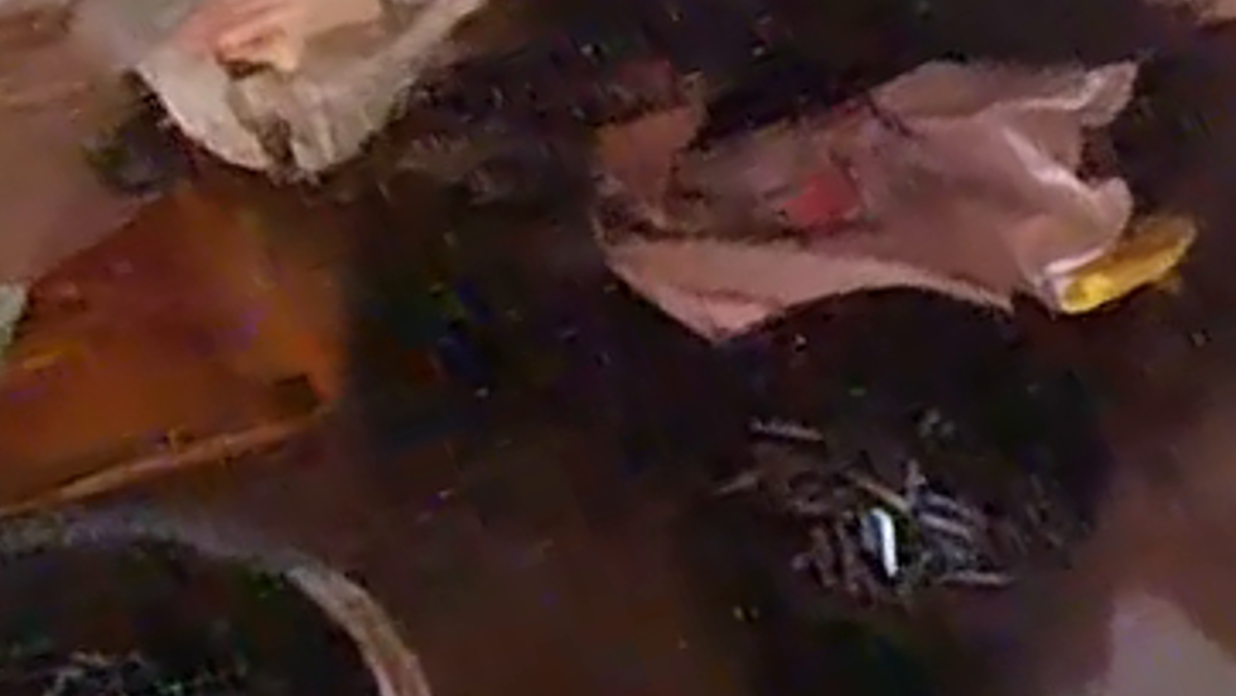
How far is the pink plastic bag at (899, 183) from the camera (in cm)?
108.8
